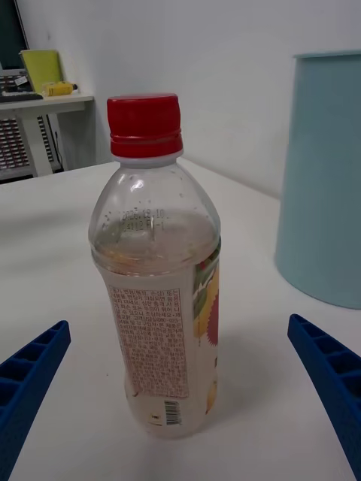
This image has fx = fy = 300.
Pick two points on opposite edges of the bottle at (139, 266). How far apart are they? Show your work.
Actual span ≈ 6.0 cm
Edge pixels: (96, 266), (218, 266)
Span in pixels = 218 - 96 = 122 px
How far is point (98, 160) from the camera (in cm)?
162.8
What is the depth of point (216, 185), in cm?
60.9
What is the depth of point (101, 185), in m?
0.644
